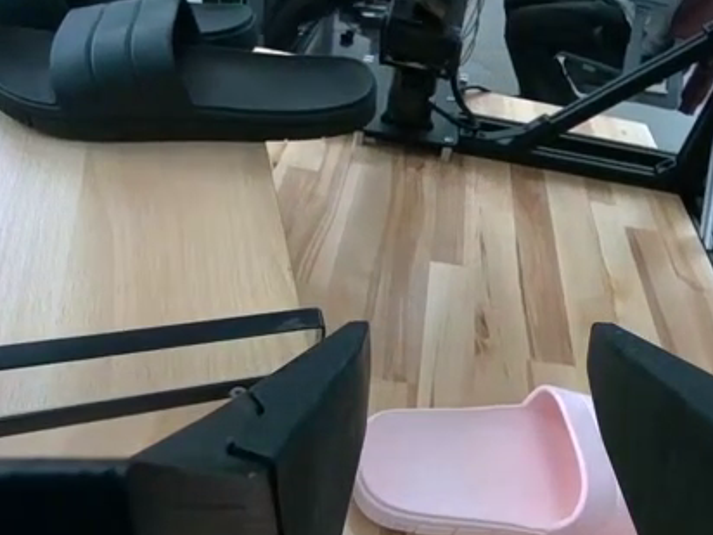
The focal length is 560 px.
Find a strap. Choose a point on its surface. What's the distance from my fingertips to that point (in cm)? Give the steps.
Where the fingertips would meet: at (491, 352), depth ~ 11.0 cm
Strap: at (118, 40), depth ~ 31.5 cm
Ahead = object depth - fingertip depth = 31.5 - 11.0 = 20.5 cm
Right of the fingertips ~ -19.2 cm
Down from the fingertips ~ -14.0 cm
Distance = sqrt(ahead**2 + right**2 + down**2) = sqrt(20.5**2 + (-19.2)**2 + (-14.0)**2) = 31.4 cm
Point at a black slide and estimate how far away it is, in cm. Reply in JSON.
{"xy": [118, 78], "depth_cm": 31.7}
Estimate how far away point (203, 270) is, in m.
0.290
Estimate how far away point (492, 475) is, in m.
0.366
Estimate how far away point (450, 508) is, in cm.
34.6
